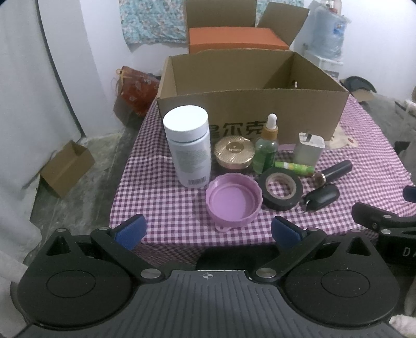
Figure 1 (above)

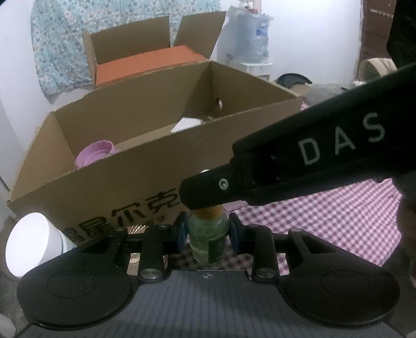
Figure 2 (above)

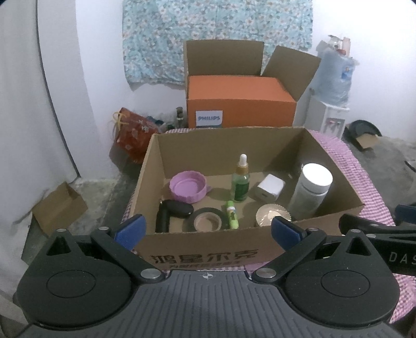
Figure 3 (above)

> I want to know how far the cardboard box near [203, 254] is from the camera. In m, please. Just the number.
0.229
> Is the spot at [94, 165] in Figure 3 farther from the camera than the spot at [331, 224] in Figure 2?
yes
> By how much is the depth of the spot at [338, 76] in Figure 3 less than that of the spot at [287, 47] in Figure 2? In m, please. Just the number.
0.477
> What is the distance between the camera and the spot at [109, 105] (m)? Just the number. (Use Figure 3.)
1.019
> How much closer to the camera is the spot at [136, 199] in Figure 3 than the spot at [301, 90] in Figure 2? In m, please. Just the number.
1.348
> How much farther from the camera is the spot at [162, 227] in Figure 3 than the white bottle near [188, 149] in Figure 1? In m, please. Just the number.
0.085
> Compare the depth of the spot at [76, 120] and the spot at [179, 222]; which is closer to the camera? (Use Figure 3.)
spot at [179, 222]
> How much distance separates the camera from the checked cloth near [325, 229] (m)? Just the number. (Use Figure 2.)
0.191
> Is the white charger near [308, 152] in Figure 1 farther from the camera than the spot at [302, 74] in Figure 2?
no
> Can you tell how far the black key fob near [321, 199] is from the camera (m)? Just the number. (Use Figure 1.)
0.239
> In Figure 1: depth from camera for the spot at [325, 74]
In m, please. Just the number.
0.292
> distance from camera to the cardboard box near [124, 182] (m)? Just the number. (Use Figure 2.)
0.147
